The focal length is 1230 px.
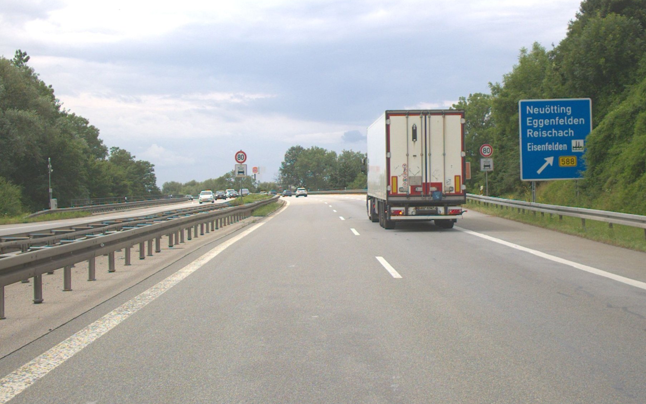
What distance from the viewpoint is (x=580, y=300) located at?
54.4 feet

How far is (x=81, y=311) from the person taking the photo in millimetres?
14831

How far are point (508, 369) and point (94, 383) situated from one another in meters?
3.42

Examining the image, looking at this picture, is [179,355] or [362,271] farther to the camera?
[362,271]

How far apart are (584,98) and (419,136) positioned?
21594mm

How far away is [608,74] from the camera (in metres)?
60.4

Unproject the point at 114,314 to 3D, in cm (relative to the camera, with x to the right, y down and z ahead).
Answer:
(-245, 132, 1446)

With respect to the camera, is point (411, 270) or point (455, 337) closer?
point (455, 337)

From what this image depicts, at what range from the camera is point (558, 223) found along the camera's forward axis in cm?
4197

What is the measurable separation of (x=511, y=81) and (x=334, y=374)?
233 feet

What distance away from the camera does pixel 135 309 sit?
15.0 metres

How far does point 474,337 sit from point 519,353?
1.20 meters

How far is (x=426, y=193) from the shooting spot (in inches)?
1532

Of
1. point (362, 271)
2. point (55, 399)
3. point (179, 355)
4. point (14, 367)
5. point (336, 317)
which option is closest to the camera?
point (55, 399)

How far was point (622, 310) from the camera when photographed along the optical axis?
15240 millimetres

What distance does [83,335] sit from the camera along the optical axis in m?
12.4

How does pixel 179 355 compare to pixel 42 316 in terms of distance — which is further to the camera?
pixel 42 316

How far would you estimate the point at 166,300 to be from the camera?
1629 centimetres

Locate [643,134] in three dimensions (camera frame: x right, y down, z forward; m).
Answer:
(14.06, -2.93, 53.90)

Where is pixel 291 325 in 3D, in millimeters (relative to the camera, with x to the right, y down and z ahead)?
(-349, 1348, 13537)

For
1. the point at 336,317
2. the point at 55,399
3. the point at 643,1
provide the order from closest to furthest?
the point at 55,399, the point at 336,317, the point at 643,1

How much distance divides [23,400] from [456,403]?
307cm

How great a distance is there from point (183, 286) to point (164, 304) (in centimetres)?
296
